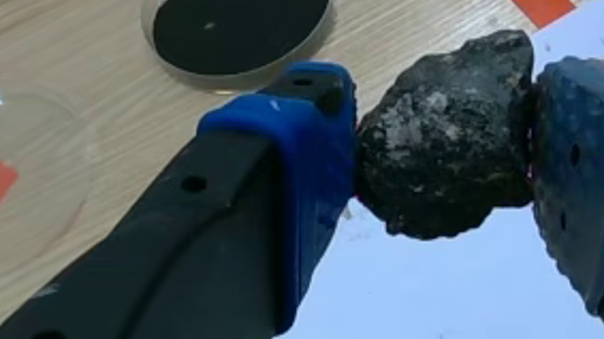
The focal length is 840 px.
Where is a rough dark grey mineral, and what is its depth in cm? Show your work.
Position in the image: (442, 150)
Opposite edges: (446, 54), (446, 235)
Size in the image = 235 − 54 = 181 px
Real size ≈ 2.9 cm
Depth = focal length × real size ÷ size in the image = 840 × 2.9 ÷ 181 = 13.5 cm
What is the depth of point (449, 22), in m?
0.37
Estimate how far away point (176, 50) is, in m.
0.38
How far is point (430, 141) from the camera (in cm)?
12.9
